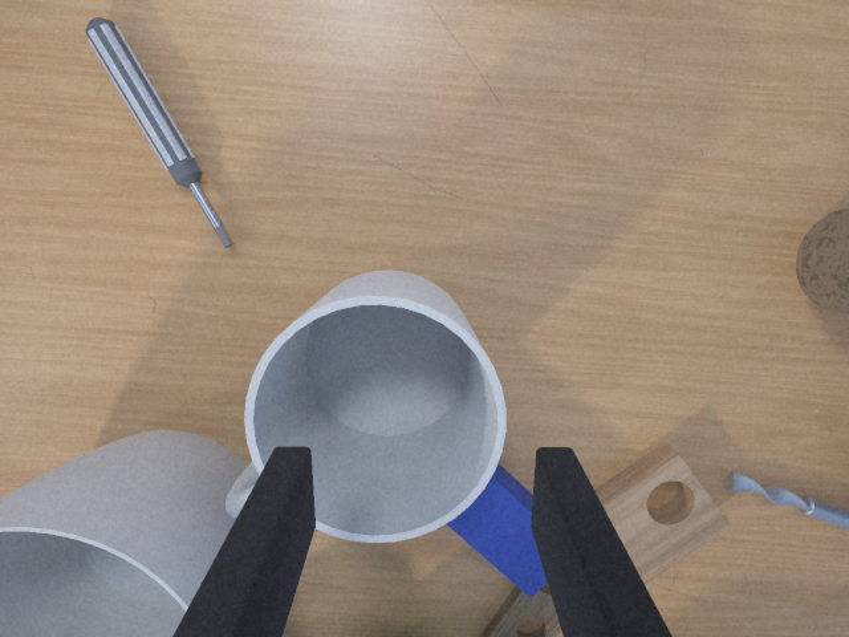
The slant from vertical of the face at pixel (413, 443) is 0°.
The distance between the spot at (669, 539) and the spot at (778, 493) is 6.6 cm.
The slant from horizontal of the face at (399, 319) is 0°.
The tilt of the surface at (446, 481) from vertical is 0°.
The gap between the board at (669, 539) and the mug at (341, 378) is 8.6 cm.
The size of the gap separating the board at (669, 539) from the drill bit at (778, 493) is 1.2 cm.
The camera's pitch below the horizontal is 79°.
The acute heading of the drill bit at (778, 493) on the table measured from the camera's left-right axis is 20°.
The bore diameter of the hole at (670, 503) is 2.5 cm.
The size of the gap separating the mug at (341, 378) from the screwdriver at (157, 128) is 4.8 cm.
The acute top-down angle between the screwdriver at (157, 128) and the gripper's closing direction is 62°.
